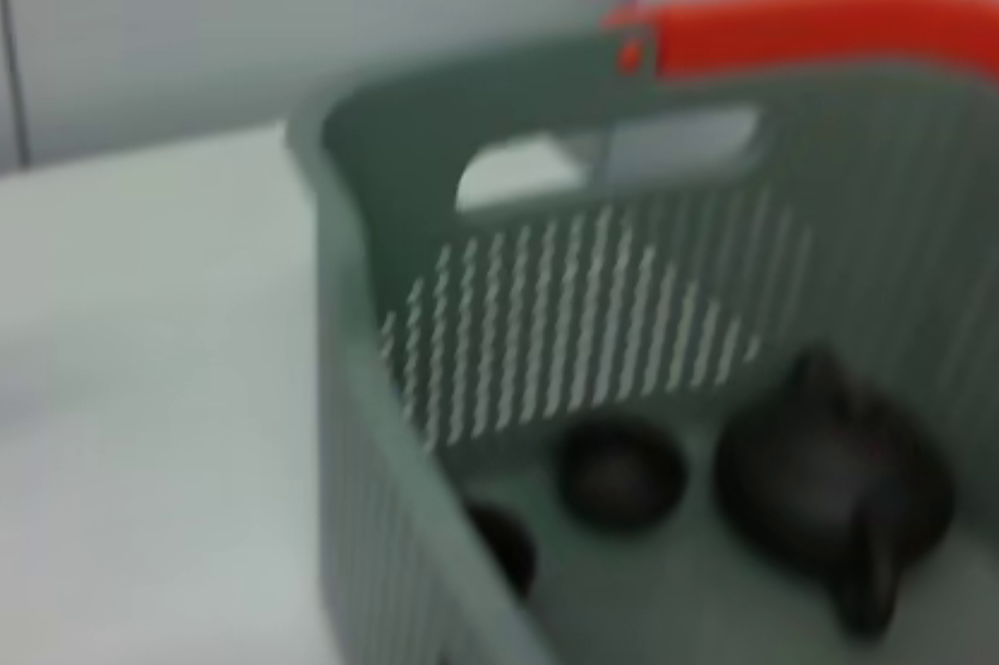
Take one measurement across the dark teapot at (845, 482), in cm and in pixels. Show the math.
Physical span: about 6.9 cm
Edges: (777, 559), (906, 416)
Span in the image = sqrt((906 - 777)^2 + (559 - 416)^2) = 193 px
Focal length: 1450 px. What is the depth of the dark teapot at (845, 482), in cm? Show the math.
Distance = focal length * physical span / span in the image = 1450 * 6.9 / 193 = 51.8 cm
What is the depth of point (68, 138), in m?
0.751
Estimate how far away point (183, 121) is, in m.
0.770
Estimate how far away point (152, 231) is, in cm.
65.5
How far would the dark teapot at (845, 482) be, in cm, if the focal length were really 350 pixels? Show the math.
Distance = focal length * physical span / span in the image = 350 * 6.9 / 193 = 12.5 cm
